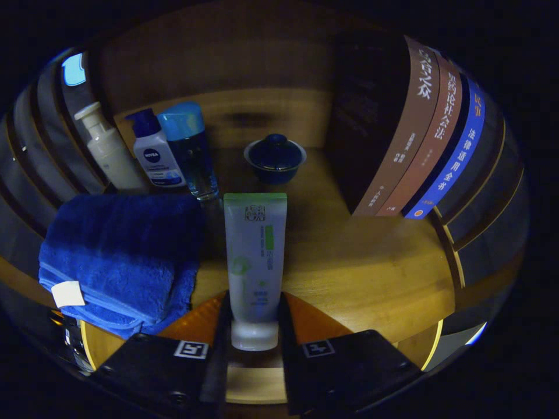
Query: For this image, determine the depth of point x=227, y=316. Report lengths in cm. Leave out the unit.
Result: 9.9
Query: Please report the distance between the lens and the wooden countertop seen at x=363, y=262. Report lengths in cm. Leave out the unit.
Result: 18.7
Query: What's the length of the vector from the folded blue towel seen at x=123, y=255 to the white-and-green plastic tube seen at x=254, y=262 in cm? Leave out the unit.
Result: 11.2
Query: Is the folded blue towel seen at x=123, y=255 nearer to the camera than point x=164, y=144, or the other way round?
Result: folded blue towel seen at x=123, y=255
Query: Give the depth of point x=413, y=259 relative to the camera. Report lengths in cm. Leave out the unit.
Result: 18.9
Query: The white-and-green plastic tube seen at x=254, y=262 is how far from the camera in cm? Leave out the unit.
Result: 10.4
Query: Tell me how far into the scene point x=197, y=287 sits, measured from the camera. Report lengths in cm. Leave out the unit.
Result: 16.0
